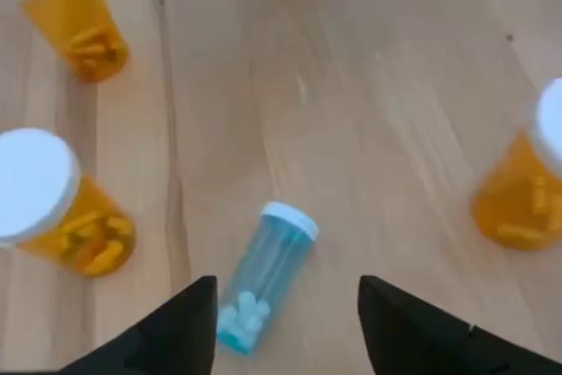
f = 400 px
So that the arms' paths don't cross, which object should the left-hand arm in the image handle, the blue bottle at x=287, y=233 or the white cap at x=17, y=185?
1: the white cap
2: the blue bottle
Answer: 1: the white cap
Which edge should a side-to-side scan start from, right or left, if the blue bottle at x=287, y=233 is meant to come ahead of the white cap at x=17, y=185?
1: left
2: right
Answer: 2: right
